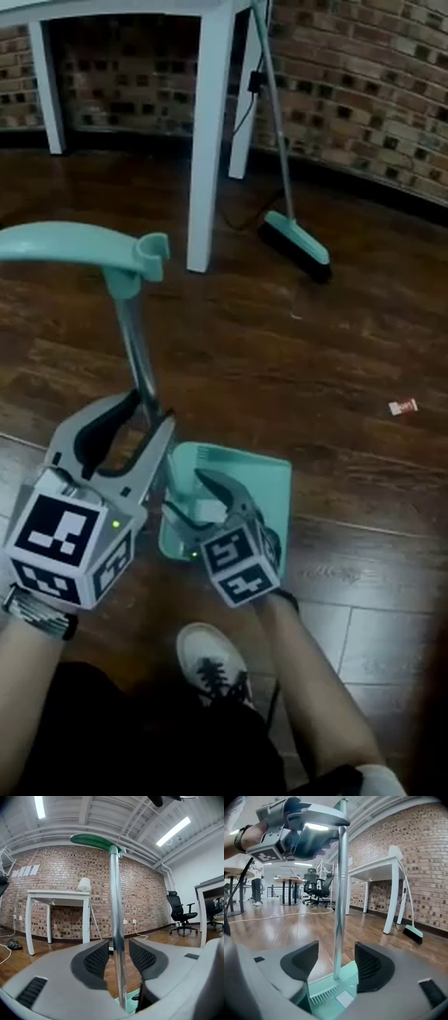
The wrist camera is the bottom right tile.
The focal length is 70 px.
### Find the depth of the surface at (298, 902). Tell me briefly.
Estimated at 237.1 centimeters.

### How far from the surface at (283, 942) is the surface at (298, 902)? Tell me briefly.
My estimate is 236.2 centimeters.

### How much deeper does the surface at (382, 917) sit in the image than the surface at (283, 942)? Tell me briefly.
By about 69.3 centimeters.

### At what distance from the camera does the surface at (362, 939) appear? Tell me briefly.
About 44.0 centimeters.

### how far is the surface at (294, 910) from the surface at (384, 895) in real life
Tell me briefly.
Estimated: 166.6 centimeters.

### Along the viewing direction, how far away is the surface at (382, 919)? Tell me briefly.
Looks like 91.1 centimeters.

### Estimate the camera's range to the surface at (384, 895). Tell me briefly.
I'd say 99.1 centimeters.

